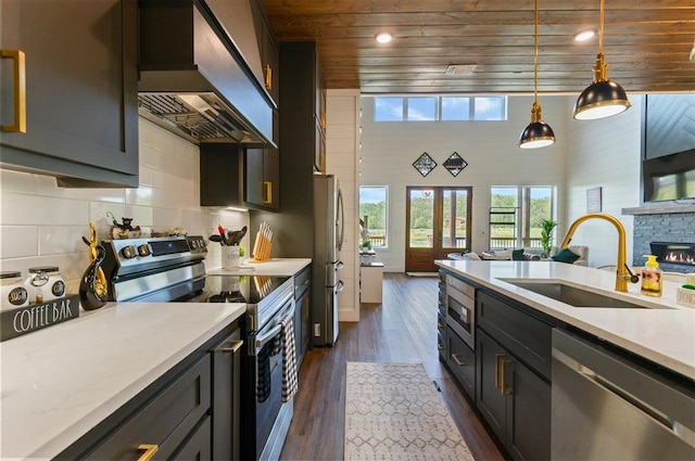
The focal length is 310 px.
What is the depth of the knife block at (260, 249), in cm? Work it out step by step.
Opposite edges: (259, 231), (253, 261)
Physical size ≈ 27.7 cm
Size in the image = sqrt((259 - 253)^2 + (261 - 231)^2) = 31 px
Depth = focal length * physical size / size in the image = 310 * 27.7 / 31 = 277.0 cm
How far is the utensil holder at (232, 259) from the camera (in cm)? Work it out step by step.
Opposite edges: (230, 245), (230, 269)
Physical size ≈ 17.8 cm
Size in the image = 269 - 245 = 24 px
Depth = focal length * physical size / size in the image = 310 * 17.8 / 24 = 229.9 cm
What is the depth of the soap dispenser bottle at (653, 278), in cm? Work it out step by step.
Opposite edges: (652, 254), (652, 296)
Physical size ≈ 18.6 cm
Size in the image = 296 - 254 = 42 px
Depth = focal length * physical size / size in the image = 310 * 18.6 / 42 = 137.3 cm
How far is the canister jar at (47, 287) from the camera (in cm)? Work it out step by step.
Opposite edges: (24, 284), (65, 285)
Physical size ≈ 12.2 cm
Size in the image = sqrt((65 - 24)^2 + (285 - 284)^2) = 41 px
Depth = focal length * physical size / size in the image = 310 * 12.2 / 41 = 92.2 cm
